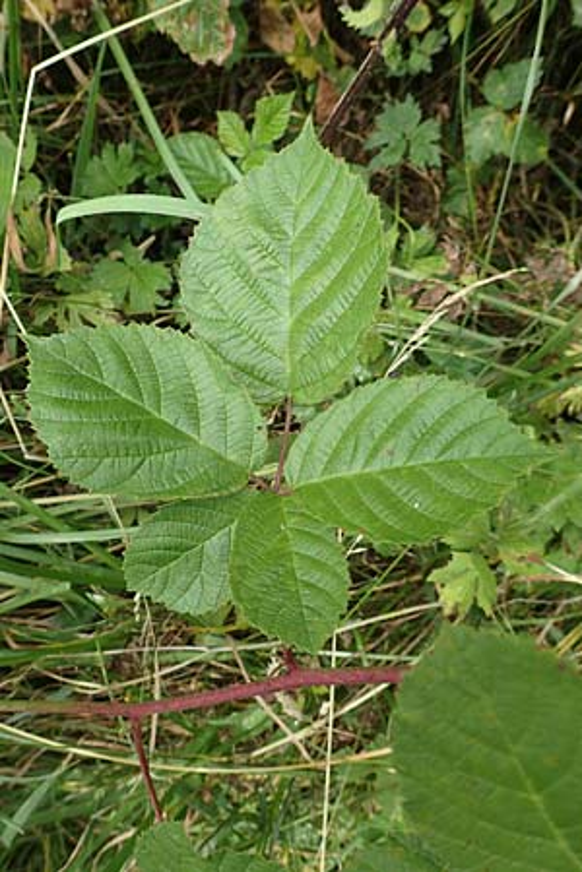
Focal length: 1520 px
object width the green grass blade at (132, 208) (cm): 0.6
the green leaflet at (288, 274) size along longest axis (cm): 8.1
the green leaflet at (288, 274)_width (cm): 5.8
camera proximity the green grass blade at (132, 208) vs the green leaflet at (288, 274): green leaflet
